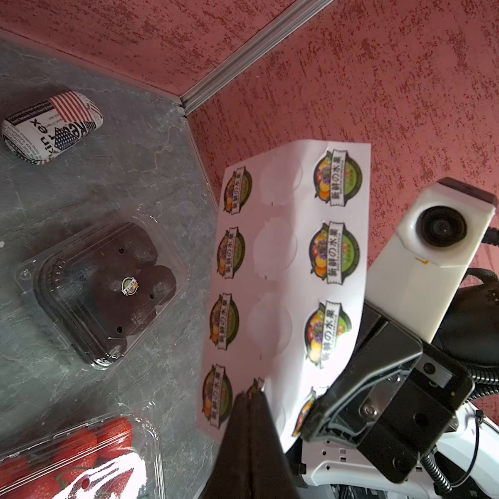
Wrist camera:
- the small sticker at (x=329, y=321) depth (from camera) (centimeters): 9.2
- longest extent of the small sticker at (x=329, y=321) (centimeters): 1.8
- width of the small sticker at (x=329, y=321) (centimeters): 1.2
